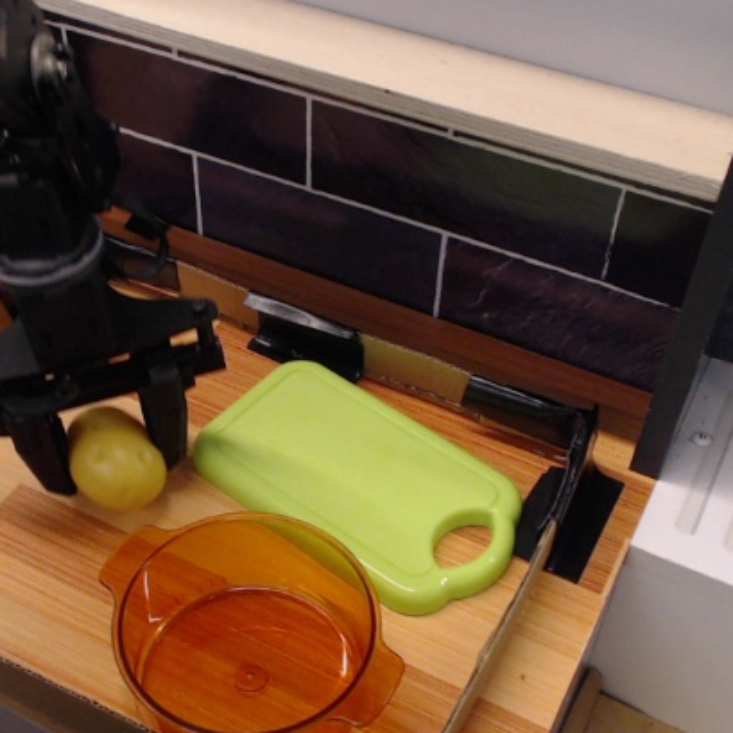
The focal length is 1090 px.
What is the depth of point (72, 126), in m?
0.323
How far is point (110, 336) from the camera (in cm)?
38.1
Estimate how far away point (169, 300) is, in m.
0.402
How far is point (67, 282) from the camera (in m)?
0.350
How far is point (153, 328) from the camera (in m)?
0.392
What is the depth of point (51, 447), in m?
0.406
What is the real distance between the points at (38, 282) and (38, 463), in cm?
8.9
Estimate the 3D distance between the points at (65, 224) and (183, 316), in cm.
6.7
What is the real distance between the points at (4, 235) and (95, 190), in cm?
3.3
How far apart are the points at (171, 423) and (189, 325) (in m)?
0.043
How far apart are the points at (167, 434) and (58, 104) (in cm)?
14.5
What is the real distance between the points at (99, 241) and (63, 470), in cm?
10.3
